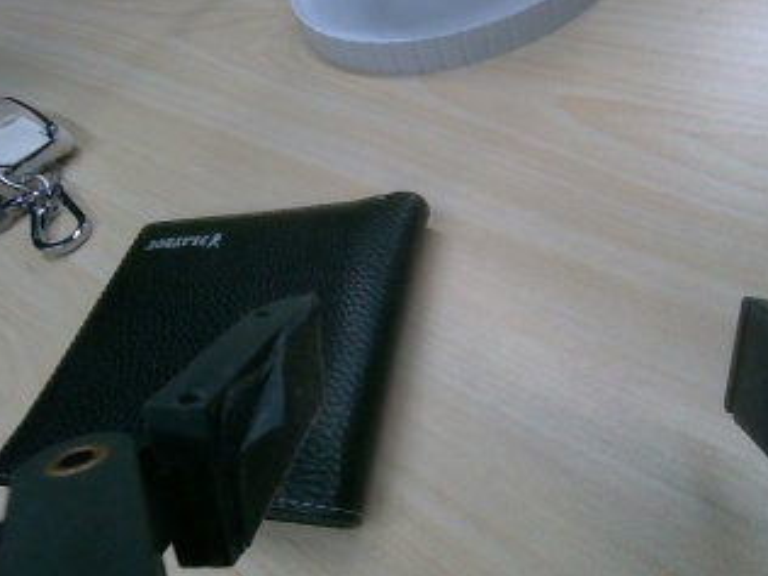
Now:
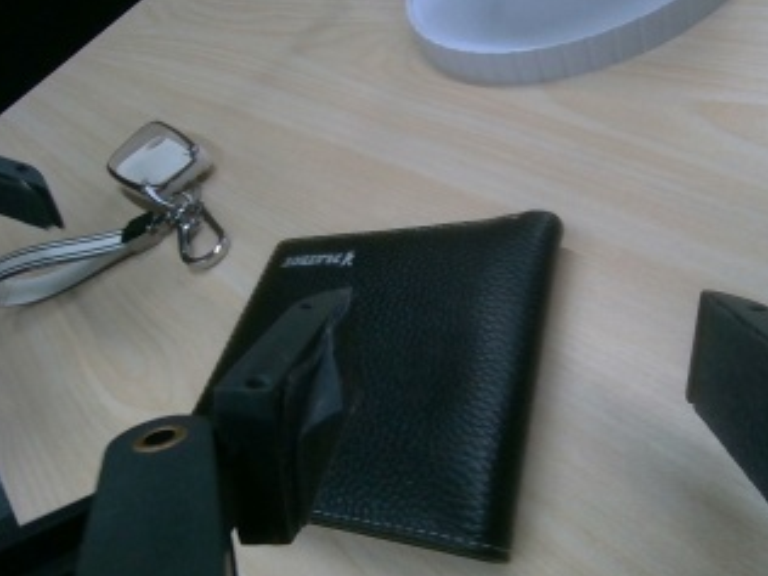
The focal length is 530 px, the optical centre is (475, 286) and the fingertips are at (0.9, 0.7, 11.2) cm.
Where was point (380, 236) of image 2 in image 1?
[249, 219]
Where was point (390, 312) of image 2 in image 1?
[253, 290]
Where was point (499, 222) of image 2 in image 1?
[366, 202]
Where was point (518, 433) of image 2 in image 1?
[373, 402]
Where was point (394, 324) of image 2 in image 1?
[257, 301]
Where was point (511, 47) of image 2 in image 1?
[390, 38]
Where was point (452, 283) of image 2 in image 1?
[316, 261]
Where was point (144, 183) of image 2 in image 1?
out of view
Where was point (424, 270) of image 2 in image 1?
[289, 250]
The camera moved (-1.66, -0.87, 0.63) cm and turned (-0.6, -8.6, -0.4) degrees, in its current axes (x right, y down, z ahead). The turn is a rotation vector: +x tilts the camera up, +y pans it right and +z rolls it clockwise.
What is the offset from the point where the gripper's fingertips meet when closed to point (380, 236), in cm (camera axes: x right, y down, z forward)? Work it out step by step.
Match in image 1: (249, 219)
Lens distortion: small
Without the rotation = (249, 219) rotated by (0.6, 8.6, 0.4) degrees = (338, 216)
Parallax in x = 338 - 380 = -42 px
Pixels from centre = 338 - 475 = -137 px
Depth = (focal length * move right - pixels from centre * move ahead) / parallax = (530 * (-1.66) - (-137) * 0.63) / (-42) = (-879.8 - (-86.31)) / (-42) = -793.49 / (-42) = 18.9 cm
Right of the camera = (x - centre x) * depth / focal length = (380 - 475) * 18.9 / 530 = -3.4 cm
Down from the camera = (y - centre y) * depth / focal length = (236 - 286) * 18.9 / 530 = -1.8 cm
From the fingertips = (right, down, depth) - fingertips = (-3.4, -1.8, 18.9) - (0.9, 0.7, 11.2) = (-4.3, -2.5, 7.7) cm
Is that point where the fingertips would close? no
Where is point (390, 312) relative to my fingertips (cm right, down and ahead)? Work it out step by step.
Match in image 1: (253, 290)
Lens distortion: small
Without the rotation = (253, 290) rotated by (0.6, 8.6, 0.4) degrees = (342, 283)
Parallax in x = 342 - 390 = -48 px
Pixels from centre = 342 - 475 = -133 px
Depth = (focal length * move right - pixels from centre * move ahead) / parallax = (530 * (-1.66) - (-133) * 0.63) / (-48) = (-879.8 - (-83.79)) / (-48) = -796.01 / (-48) = 16.6 cm
Right of the camera = (x - centre x) * depth / focal length = (390 - 475) * 16.6 / 530 = -2.7 cm
Down from the camera = (y - centre y) * depth / focal length = (312 - 286) * 16.6 / 530 = 0.8 cm
From the fingertips = (right, down, depth) - fingertips = (-2.7, 0.8, 16.6) - (0.9, 0.7, 11.2) = (-3.6, 0.1, 5.4) cm
Is that point where the fingertips would close? no
